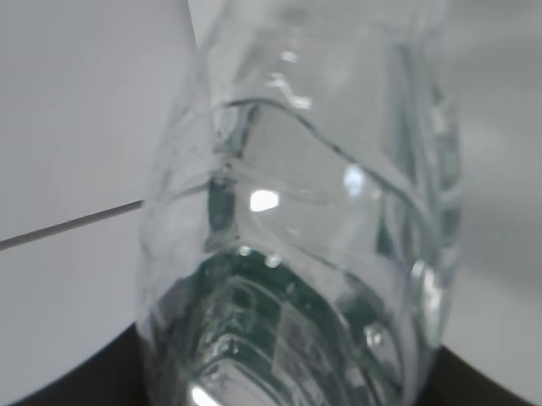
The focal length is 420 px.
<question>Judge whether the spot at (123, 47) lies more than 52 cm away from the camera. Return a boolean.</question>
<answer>False</answer>
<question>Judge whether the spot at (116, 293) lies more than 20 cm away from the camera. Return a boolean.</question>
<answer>True</answer>
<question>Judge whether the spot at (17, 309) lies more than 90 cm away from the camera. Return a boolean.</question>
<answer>False</answer>
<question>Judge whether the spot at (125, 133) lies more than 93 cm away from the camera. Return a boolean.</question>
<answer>False</answer>
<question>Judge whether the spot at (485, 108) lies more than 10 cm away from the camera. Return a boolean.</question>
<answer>True</answer>
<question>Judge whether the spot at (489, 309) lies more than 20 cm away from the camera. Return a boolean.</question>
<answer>True</answer>
